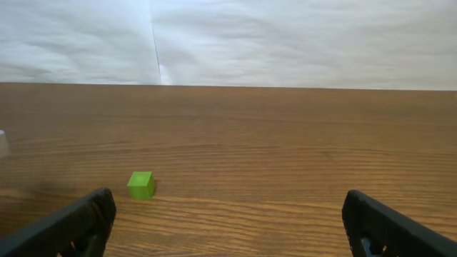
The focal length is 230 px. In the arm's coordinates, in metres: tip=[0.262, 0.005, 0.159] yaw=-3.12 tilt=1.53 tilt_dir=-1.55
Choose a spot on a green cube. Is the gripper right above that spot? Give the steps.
Green cube: pixel (141, 184)
Where the gripper would land: below the image
Error right in the image ≈ -0.118 m
Error up in the image ≈ 0.155 m
Image right, in the arm's axes = (cos(yaw), sin(yaw)) = (cos(-3.12), sin(-3.12)) = (-1.000, -0.022)
Image up, in the arm's axes = (-sin(yaw), cos(yaw)) = (0.022, -1.000)
Move = error right * image right + error up * image up = -0.118 * (-1.000, -0.022) + 0.155 * (0.022, -1.000) = (0.121, -0.152) m
Goal = tip + move = (0.262, 0.005) + (0.121, -0.152) = (0.383, -0.147) m
Length of the move = sqrt(0.121^2 + (-0.152)^2) = 0.194 m
Lined up (within 0.02 m)? 0.194 >= 0.02, so no
